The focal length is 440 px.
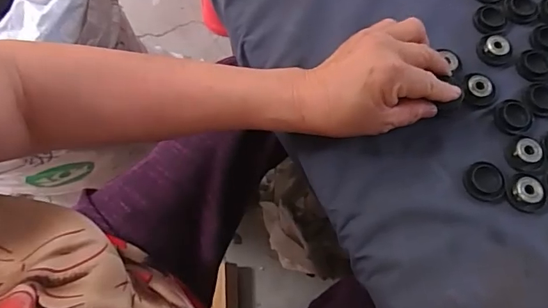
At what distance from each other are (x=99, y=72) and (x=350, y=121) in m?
0.185

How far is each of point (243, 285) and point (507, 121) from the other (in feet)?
1.923

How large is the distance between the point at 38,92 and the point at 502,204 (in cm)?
35.6

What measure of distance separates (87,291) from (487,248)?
10.93 inches

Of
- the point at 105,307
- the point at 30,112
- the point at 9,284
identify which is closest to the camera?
the point at 9,284

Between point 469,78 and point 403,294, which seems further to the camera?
point 469,78

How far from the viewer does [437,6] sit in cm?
42.3

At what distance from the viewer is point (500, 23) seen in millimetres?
406

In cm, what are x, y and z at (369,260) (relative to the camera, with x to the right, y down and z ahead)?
(7.4, 8.1, 33.7)

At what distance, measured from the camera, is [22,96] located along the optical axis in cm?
31.3

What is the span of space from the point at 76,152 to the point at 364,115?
17.67 inches

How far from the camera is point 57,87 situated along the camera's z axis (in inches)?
12.53

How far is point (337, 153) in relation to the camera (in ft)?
1.209

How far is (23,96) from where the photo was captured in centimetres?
31.3

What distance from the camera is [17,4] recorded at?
47.1 centimetres

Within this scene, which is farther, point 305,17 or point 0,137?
point 305,17

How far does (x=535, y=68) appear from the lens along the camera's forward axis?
38.6 centimetres

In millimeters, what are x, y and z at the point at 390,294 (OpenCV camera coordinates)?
(87, 105, 327)

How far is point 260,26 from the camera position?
0.422m

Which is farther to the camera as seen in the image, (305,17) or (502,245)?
(305,17)

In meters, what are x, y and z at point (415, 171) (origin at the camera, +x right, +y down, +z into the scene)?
(0.119, 0.015, 0.362)

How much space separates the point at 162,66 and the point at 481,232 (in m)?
0.278

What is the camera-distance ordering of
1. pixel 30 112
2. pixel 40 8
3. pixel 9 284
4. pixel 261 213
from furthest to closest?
pixel 261 213 → pixel 40 8 → pixel 30 112 → pixel 9 284
